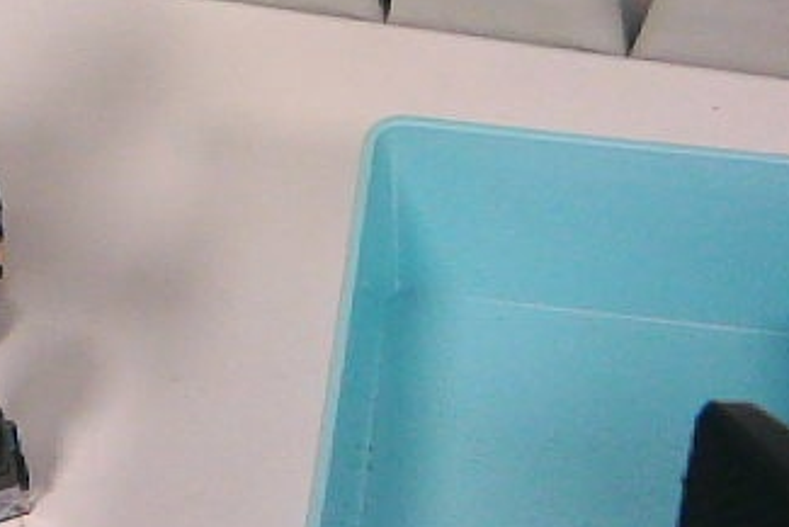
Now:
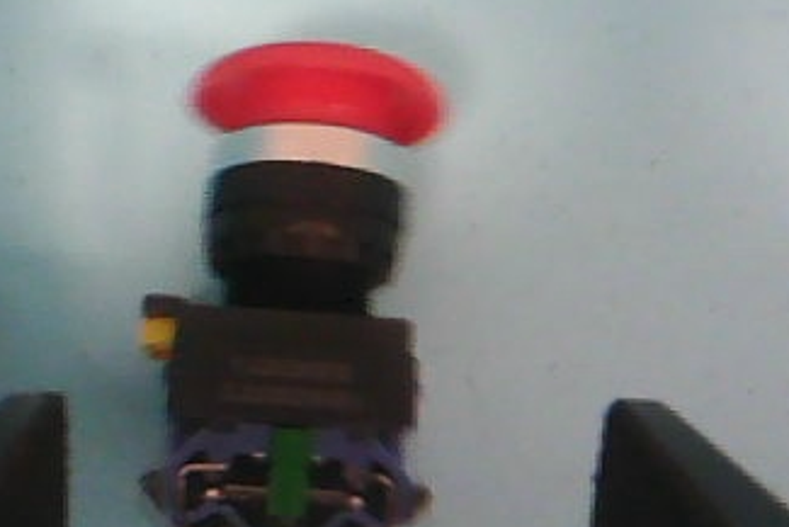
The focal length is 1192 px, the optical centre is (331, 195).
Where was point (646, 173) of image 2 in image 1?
hidden
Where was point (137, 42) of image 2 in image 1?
[455, 407]
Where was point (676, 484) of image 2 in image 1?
on the gripper
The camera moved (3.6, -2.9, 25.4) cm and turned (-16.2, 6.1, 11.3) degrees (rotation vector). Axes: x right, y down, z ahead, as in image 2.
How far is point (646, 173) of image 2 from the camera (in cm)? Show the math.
Same point in image 1: hidden, so can't triangulate
Depth ≈ 21.4 cm
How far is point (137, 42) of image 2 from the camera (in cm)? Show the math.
Same point in image 1: (455, 407)
Lens distortion: small
Without the rotation = (455, 407) rotated by (16.2, -6.1, -11.3) degrees = (333, 53)
Parallax in x = 333 - 137 = 196 px
Pixels from centre = 333 - 331 = 2 px
Depth = (focal length · move right - pixels from centre · move ahead) / parallax = (1192 · 3.6 - 2 · 25.4) / 196 = (4291.2 - 50.8) / 196 = 4240.4 / 196 = 21.6 cm
